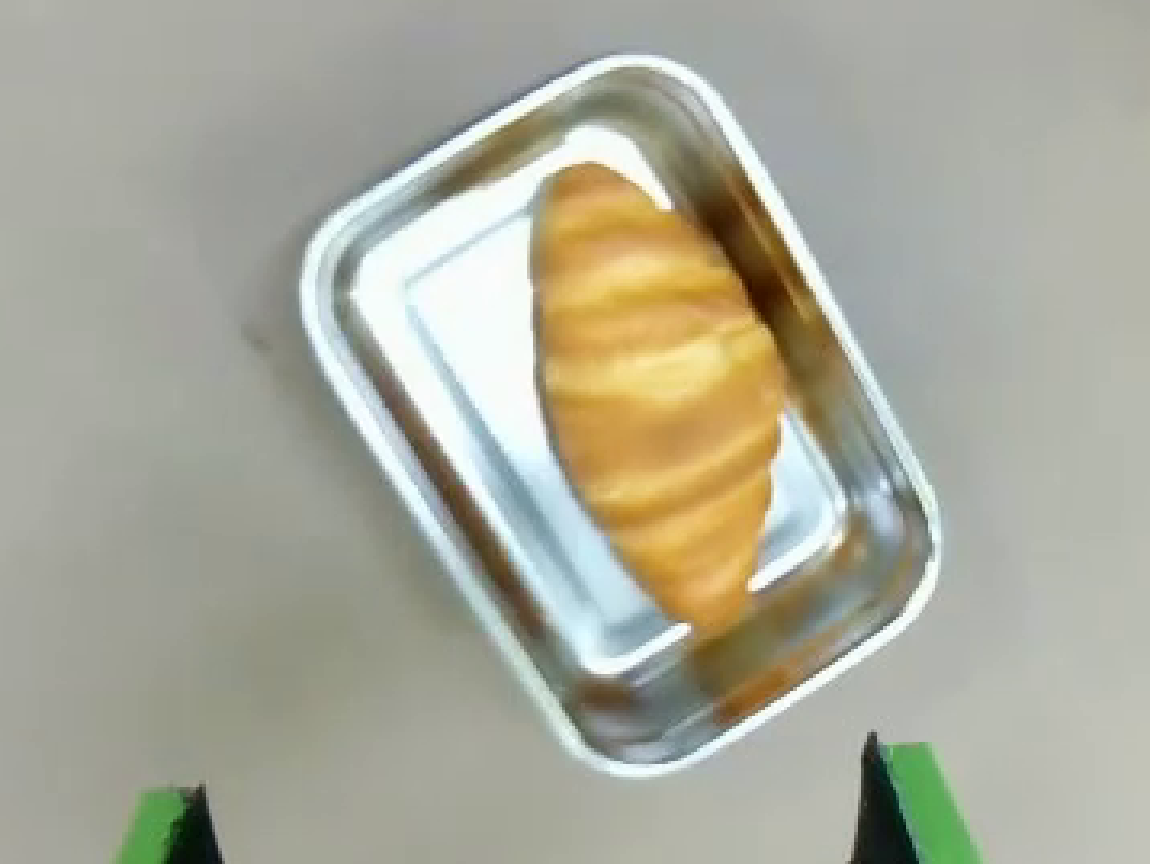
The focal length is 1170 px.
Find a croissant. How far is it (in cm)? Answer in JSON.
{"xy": [660, 377], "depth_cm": 32.4}
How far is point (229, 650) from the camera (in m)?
0.37
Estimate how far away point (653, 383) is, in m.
0.32
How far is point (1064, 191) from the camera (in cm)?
37.4
